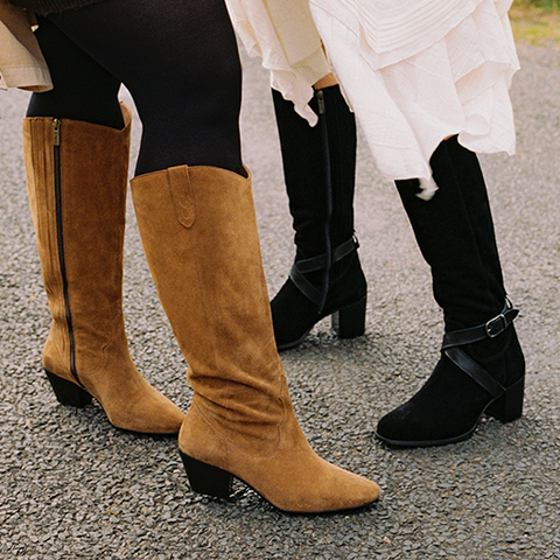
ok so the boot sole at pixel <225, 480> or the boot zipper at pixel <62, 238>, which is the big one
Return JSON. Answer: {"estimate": "boot zipper"}
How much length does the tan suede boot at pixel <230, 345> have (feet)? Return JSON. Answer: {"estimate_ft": 1.5}
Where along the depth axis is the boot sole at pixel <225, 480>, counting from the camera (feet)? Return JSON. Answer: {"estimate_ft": 5.4}
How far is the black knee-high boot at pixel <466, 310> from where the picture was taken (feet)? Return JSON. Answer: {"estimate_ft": 5.7}
